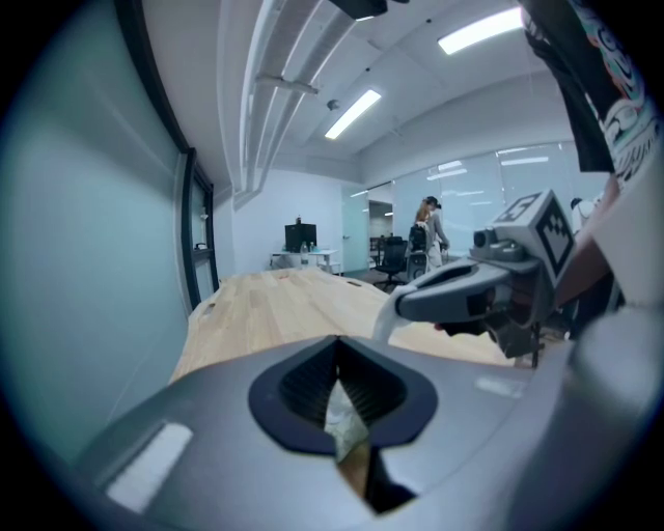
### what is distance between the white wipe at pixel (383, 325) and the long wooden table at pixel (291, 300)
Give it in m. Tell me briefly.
Roughly 0.54 meters.

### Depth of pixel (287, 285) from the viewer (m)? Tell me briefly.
Roughly 0.84 meters.

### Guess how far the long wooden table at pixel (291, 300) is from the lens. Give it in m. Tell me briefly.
The long wooden table at pixel (291, 300) sits about 0.63 meters away.

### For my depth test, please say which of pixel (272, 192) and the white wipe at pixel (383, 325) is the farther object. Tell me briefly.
Pixel (272, 192) sits farther back.

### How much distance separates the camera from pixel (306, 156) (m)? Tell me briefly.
Estimated at 3.26 meters.

